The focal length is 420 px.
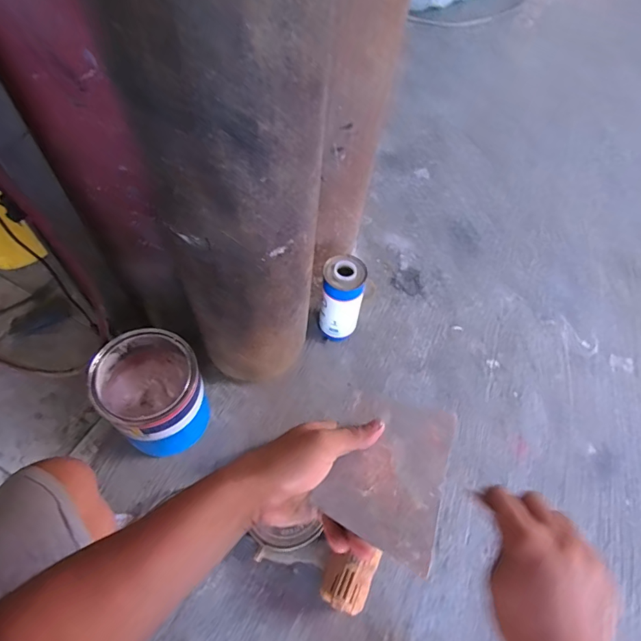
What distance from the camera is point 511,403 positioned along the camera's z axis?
0.91m

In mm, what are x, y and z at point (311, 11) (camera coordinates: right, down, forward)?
(-7, -238, 325)

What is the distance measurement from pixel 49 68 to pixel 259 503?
18.73 inches

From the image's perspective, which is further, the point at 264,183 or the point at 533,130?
the point at 533,130

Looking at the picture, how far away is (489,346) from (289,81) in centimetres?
79.2

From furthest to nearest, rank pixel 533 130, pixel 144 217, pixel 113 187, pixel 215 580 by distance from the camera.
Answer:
pixel 533 130 → pixel 215 580 → pixel 144 217 → pixel 113 187

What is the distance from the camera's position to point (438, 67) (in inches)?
61.65

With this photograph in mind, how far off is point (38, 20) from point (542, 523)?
2.031 ft

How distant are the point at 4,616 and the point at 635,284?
4.425 feet

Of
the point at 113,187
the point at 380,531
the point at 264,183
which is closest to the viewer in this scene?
the point at 380,531

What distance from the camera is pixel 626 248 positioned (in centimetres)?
116.5

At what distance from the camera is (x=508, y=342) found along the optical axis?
3.232 ft

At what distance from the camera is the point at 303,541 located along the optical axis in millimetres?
700

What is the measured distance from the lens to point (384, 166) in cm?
126.9

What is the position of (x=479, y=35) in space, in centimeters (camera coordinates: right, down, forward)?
(65.1, -116.3, 173.0)

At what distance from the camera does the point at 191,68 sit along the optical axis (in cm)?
32.1

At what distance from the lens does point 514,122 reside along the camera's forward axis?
1.48 m

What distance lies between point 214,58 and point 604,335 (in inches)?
41.63

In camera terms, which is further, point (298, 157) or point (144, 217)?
point (144, 217)

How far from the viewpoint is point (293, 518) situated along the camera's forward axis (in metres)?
0.35

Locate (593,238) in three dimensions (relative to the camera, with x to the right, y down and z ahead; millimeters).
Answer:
(759, -227, 1176)

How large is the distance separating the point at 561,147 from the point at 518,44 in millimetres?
617

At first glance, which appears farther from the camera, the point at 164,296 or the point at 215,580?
the point at 164,296
